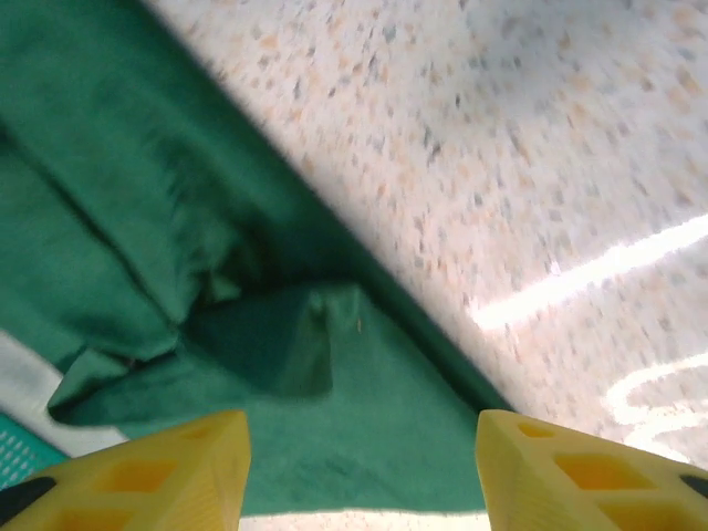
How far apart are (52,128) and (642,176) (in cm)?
21.4

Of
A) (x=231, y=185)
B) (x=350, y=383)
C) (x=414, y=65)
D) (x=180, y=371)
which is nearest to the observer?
(x=414, y=65)

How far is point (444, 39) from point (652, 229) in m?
0.076

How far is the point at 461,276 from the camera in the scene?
15.1 cm

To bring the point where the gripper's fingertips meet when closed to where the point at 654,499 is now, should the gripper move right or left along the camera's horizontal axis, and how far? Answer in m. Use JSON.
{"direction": "right", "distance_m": 0.039}

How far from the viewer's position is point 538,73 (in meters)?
0.105

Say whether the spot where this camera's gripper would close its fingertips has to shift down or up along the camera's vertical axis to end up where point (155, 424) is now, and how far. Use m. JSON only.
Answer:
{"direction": "down", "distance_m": 0.061}

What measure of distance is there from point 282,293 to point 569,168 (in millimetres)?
99

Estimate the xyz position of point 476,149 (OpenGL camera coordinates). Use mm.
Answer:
(34, 34, -122)

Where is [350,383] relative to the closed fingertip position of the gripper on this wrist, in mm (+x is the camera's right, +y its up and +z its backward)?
(-4, -15, -95)

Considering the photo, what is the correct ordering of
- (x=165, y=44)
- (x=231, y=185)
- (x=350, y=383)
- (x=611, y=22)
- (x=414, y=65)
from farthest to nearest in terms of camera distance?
1. (x=350, y=383)
2. (x=231, y=185)
3. (x=165, y=44)
4. (x=414, y=65)
5. (x=611, y=22)

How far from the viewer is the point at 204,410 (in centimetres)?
24.0

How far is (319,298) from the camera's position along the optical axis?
0.146 meters

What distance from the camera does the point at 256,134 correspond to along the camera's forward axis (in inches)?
5.68

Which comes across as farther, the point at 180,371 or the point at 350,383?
the point at 180,371

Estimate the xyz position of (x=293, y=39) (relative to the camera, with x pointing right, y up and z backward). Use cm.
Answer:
(-1.7, 6.5, -12.1)

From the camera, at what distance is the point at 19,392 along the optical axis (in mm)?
455

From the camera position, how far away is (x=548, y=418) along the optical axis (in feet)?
0.594

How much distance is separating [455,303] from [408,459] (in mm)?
104

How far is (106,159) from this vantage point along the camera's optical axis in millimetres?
178

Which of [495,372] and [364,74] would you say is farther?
[495,372]

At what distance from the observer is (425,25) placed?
4.22 inches

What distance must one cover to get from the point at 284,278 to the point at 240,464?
9.4 cm

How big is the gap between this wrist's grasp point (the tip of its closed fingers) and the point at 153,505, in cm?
4.6

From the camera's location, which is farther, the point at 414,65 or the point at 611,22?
the point at 414,65

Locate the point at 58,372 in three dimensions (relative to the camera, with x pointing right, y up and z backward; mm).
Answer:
(-241, -83, -347)

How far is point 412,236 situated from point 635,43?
7.9 centimetres
